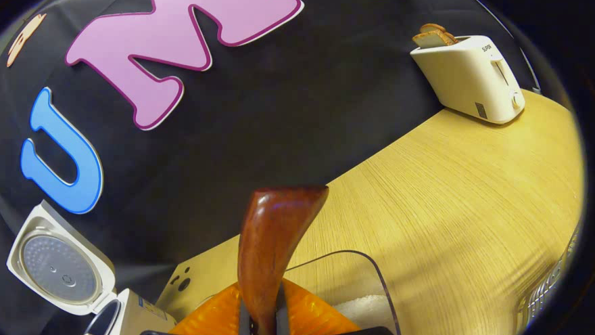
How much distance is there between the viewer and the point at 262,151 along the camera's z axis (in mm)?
400

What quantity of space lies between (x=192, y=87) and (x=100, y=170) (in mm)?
277

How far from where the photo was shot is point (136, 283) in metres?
0.438

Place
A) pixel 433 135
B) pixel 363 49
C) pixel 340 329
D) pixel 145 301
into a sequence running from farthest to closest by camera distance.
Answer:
1. pixel 433 135
2. pixel 363 49
3. pixel 145 301
4. pixel 340 329

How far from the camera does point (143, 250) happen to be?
17.87 inches

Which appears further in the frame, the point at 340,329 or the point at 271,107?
the point at 271,107

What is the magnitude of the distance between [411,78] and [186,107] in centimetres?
44.3

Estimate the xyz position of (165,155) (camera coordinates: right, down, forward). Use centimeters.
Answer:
(-24.2, -3.0, 34.8)

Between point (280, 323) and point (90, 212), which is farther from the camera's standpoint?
point (90, 212)

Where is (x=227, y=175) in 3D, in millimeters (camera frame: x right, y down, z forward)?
(-137, 17, 409)

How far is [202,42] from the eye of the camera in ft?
0.850

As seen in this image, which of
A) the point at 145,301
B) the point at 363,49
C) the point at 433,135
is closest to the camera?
the point at 145,301

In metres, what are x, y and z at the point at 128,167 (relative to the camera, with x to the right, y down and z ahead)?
(-0.330, -0.009, 0.330)

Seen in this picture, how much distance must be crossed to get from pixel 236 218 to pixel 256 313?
42.3 centimetres

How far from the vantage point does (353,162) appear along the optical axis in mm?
467

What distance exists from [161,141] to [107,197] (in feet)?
0.718

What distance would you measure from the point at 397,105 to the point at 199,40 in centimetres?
39.1

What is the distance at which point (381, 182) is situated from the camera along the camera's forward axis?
38.4 centimetres

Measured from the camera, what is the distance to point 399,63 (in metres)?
0.355

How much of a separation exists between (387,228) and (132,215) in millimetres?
523

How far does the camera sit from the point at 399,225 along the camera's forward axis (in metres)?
0.270

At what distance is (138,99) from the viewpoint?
0.900ft

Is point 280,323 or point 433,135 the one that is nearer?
point 280,323
